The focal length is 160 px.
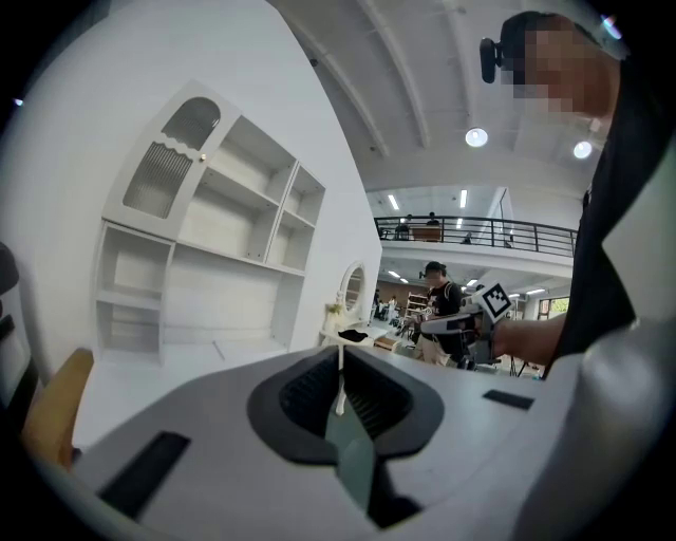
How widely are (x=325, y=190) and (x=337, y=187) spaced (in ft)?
1.819

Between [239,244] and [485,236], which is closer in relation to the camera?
[239,244]

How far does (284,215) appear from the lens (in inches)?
33.93

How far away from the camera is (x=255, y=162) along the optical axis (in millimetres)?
807

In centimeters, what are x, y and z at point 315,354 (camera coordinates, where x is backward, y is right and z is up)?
(-9.4, -1.4, -5.5)

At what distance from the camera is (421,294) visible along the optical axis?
6112 mm

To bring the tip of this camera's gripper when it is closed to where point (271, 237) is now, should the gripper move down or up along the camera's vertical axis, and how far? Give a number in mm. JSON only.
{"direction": "up", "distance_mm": 214}

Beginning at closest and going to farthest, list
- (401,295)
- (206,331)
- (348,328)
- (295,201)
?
(206,331) < (295,201) < (348,328) < (401,295)

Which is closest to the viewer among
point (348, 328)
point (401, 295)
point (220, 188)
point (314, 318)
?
point (220, 188)

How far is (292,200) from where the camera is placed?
1092mm

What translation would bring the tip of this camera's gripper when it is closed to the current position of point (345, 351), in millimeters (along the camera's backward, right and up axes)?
(9, -2, -2)

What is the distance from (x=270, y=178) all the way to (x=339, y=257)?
3.282 feet

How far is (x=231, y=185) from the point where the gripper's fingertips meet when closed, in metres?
0.820

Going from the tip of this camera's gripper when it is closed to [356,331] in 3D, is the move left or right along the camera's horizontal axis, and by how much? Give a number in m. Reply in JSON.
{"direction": "right", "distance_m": 0.200}

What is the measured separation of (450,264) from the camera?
3776 mm

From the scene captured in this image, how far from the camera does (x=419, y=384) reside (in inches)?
2.41

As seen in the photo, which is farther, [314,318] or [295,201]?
[314,318]

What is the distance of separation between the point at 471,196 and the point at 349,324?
664.3cm

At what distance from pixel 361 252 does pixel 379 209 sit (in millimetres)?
5453

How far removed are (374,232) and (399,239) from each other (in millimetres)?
2664

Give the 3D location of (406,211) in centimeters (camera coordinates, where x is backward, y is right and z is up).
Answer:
(-635.4, 294.2, 247.9)

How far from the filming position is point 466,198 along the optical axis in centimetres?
483.1

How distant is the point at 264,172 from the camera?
87.4 centimetres

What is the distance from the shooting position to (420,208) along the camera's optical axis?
5.979 metres

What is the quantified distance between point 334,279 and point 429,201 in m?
6.066

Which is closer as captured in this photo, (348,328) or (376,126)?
(348,328)

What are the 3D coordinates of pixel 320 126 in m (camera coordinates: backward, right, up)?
(-1.167, -0.157, 1.310)
